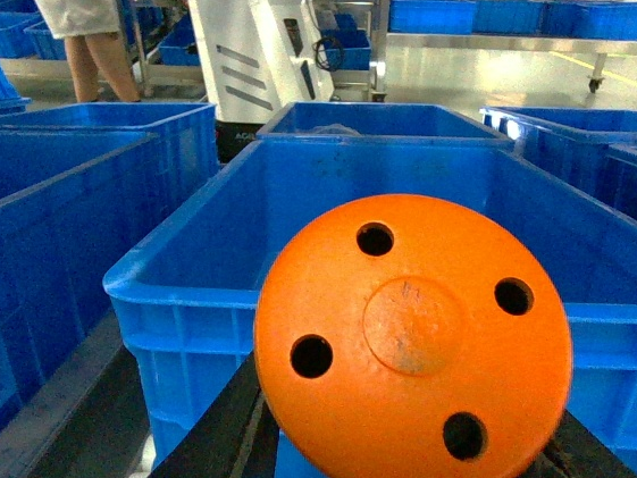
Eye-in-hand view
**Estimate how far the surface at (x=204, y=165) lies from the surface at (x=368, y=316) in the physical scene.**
37.6 inches

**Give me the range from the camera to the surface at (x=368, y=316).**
2.5 inches

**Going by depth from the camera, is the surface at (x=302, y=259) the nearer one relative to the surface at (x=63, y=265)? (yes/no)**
yes

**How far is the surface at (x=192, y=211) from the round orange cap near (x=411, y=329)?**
11.1 inches

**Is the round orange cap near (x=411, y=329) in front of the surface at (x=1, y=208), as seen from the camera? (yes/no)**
yes

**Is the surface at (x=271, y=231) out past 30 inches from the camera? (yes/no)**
no

